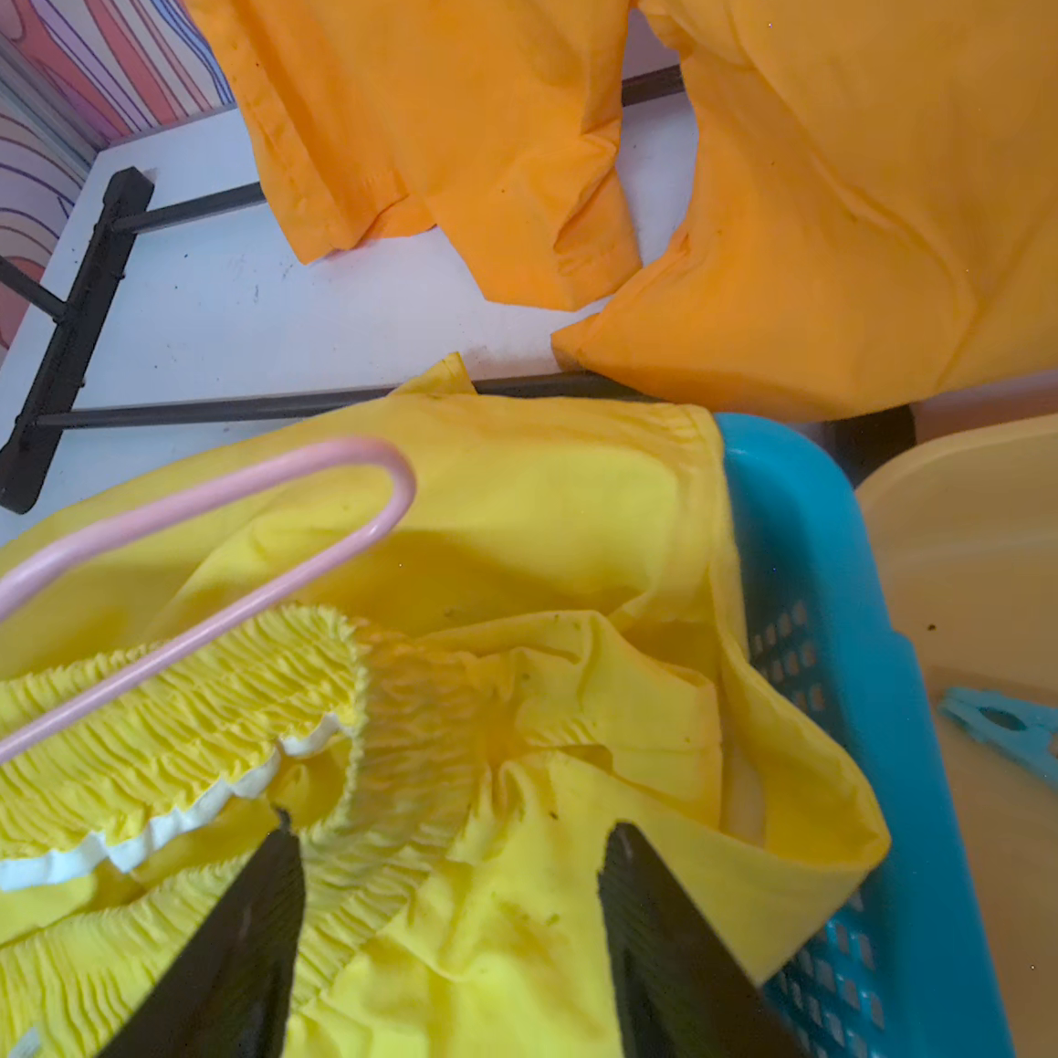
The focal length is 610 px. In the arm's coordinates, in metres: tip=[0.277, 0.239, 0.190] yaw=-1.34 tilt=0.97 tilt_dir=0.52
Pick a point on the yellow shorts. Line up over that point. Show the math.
Yellow shorts: pixel (558, 493)
Spot straight below the gripper: (557, 848)
Offset right in the picture ≈ 0.006 m
Offset up in the picture ≈ 0.086 m
Picture right, in the arm's axes = (cos(yaw), sin(yaw)) = (cos(-1.34), sin(-1.34)) = (0.229, -0.973)
Picture up, in the arm's axes = (-sin(yaw), cos(yaw)) = (0.973, 0.229)
Move = offset right × picture right + offset up × picture up = 0.006 × (0.229, -0.973) + 0.086 × (0.973, 0.229) = (0.085, 0.014) m
New position = tip + move = (0.277, 0.239) + (0.085, 0.014) = (0.362, 0.253) m
Length of the move = √(0.085² + 0.014²) = 0.086 m
Lined up before the move (within 0.02 m)? 0.086 ≥ 0.02, so no
